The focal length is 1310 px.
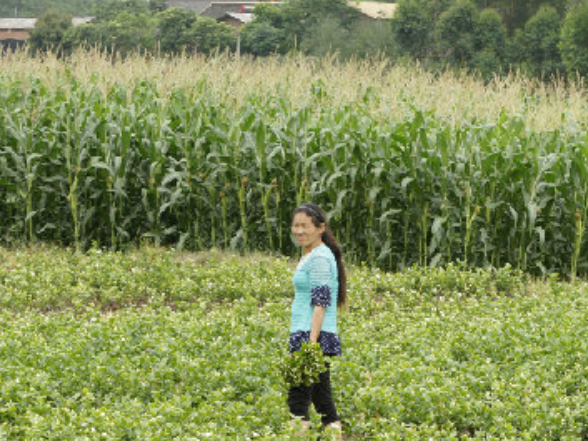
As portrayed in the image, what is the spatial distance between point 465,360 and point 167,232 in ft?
22.4

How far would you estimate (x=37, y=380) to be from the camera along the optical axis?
9.43 metres

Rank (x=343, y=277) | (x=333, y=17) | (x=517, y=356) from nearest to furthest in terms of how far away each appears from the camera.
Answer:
(x=343, y=277), (x=517, y=356), (x=333, y=17)

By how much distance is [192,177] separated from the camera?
54.3 ft

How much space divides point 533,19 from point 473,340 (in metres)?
57.2

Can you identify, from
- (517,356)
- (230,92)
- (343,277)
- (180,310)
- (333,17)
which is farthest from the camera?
(333,17)

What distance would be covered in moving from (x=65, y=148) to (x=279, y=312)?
5.67 meters

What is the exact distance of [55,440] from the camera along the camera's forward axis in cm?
833

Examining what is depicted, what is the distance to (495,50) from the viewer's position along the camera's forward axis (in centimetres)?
6631

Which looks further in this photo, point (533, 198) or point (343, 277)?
point (533, 198)

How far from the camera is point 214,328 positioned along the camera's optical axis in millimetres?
11216

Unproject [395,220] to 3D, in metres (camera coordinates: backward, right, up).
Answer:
(-16.28, 1.25, 0.00)

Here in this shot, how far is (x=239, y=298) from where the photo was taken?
13.5 metres

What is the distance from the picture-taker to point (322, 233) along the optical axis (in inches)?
336

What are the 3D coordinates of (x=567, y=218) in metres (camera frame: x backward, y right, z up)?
(-15.87, 3.25, 0.02)

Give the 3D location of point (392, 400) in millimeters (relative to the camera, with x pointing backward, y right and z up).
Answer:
(-9205, 686, -1261)

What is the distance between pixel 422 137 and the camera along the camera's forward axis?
632 inches

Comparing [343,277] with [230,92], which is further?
[230,92]

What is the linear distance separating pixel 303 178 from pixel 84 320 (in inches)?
191

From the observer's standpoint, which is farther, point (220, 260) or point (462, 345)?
point (220, 260)

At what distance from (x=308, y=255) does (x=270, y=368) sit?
163cm

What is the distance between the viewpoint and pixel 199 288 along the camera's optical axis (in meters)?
13.7

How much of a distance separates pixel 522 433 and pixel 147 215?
29.6 feet
